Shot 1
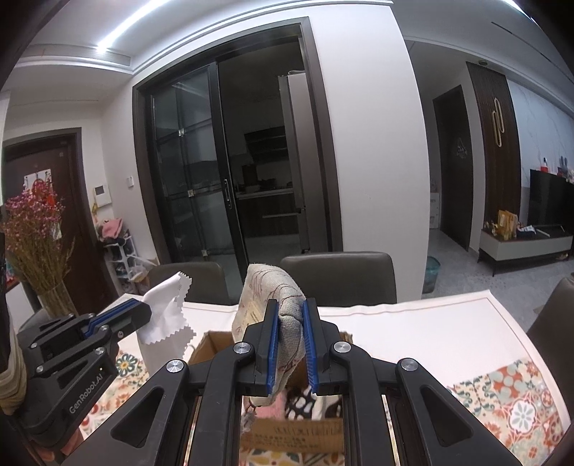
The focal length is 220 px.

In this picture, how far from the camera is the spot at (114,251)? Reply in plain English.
Somewhere near 1.58 meters.

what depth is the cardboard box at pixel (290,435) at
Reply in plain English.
Roughly 0.19 meters.

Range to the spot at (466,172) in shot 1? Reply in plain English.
Maybe 2.02 meters.

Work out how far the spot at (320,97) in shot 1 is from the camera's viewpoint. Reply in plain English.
Around 1.08 meters.

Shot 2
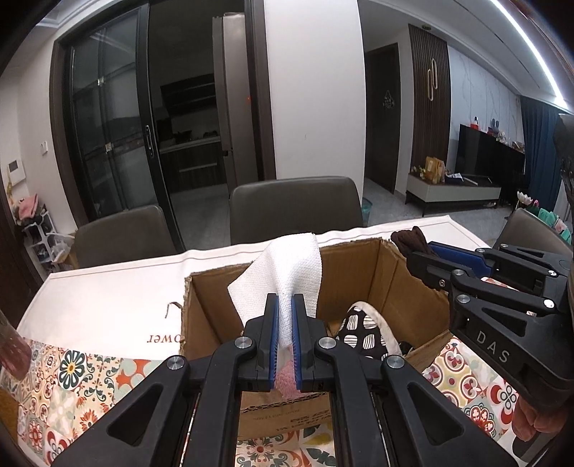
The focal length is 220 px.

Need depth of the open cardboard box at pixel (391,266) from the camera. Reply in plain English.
Around 0.24 meters.

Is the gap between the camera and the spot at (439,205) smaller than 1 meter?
no

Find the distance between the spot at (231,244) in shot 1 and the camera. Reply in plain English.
Approximately 1.71 meters.

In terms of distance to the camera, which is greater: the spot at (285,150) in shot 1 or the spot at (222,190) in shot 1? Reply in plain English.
The spot at (285,150) in shot 1 is deeper.

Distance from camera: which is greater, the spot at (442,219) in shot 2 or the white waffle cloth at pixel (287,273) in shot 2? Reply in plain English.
The farther one is the spot at (442,219) in shot 2.

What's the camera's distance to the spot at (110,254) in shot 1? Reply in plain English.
That's 1.59 meters.

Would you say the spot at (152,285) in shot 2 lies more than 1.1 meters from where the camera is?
no

